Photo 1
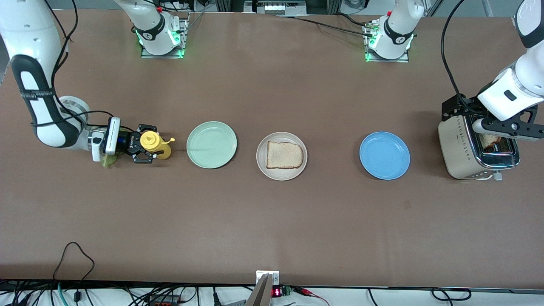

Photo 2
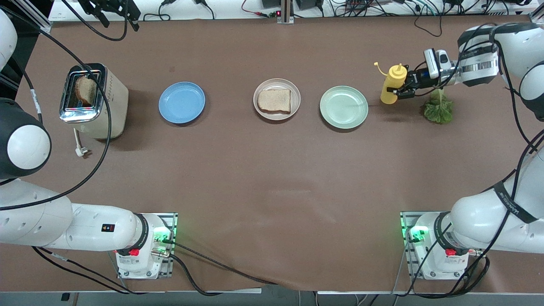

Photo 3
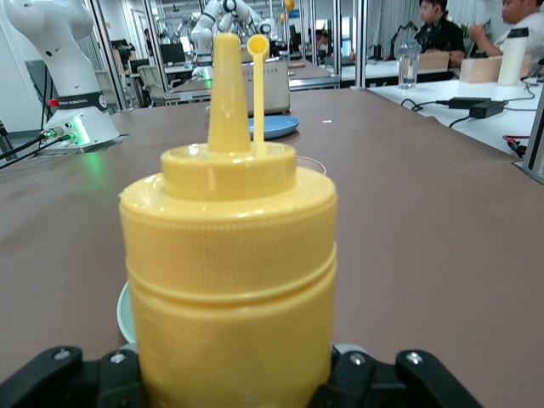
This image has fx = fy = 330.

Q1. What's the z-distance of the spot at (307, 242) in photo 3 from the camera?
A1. 85 mm

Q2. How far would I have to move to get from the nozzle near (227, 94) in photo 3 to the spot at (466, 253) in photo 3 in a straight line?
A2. 358 mm

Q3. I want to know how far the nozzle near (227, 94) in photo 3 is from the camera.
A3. 91 mm

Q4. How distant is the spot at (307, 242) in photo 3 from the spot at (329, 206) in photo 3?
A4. 12 mm

